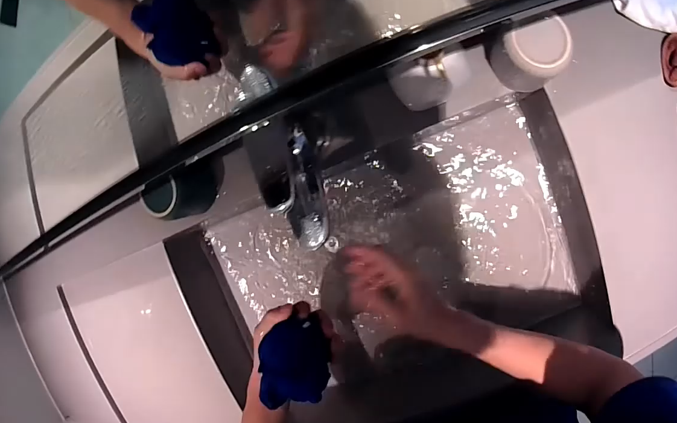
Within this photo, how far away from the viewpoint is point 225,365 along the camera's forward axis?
697 mm

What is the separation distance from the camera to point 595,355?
11.94 inches

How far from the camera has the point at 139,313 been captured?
0.570 meters

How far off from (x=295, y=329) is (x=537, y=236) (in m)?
0.400

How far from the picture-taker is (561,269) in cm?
54.0

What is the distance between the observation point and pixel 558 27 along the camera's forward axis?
11.40 inches

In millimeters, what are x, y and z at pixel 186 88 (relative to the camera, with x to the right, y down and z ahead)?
(-295, -230, 645)

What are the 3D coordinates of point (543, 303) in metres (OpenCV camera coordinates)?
(0.350, 0.167, 0.559)

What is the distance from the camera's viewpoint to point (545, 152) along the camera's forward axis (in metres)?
0.480

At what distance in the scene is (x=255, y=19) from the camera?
0.405 meters

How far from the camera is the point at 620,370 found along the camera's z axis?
27.7 cm

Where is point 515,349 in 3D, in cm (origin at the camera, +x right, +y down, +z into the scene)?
(19.2, 15.7, 35.9)

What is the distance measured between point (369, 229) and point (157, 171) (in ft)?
1.385

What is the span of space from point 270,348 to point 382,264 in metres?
0.170

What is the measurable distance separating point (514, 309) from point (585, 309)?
0.129 m

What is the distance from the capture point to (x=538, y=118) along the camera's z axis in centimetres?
45.9
